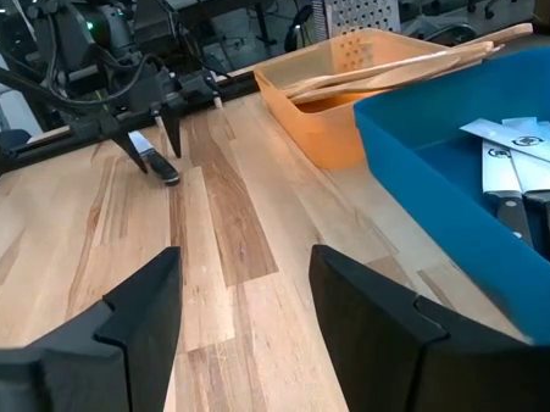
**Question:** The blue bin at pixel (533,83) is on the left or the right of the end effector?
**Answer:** From what I can see, right.

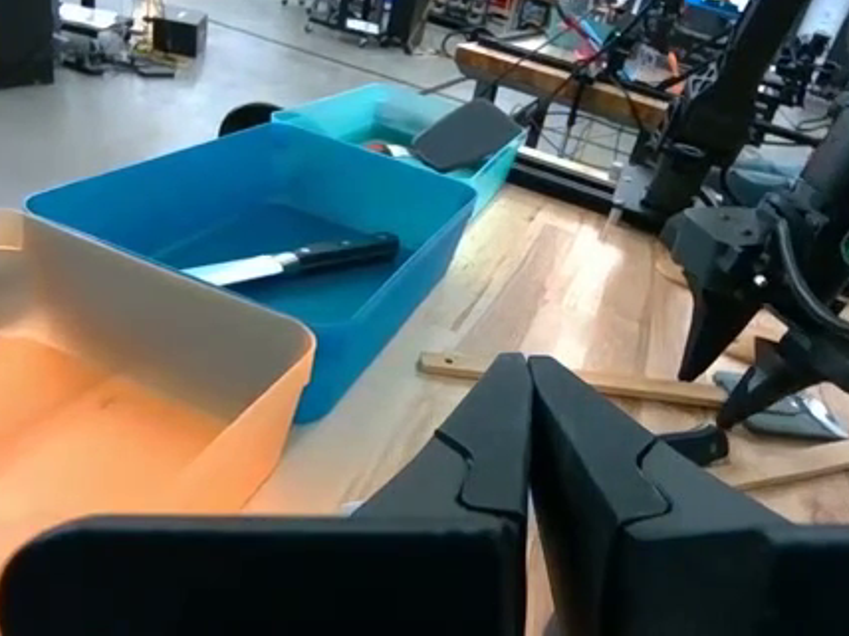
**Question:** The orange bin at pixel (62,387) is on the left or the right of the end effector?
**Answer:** From what I can see, left.

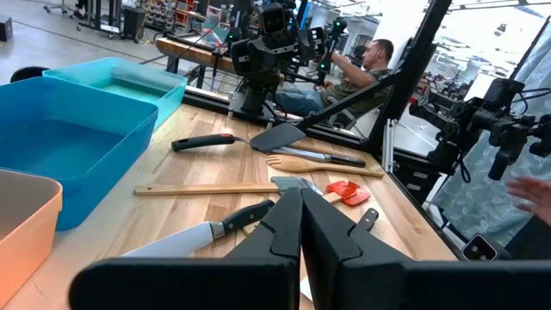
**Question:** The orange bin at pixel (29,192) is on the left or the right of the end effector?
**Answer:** From what I can see, left.

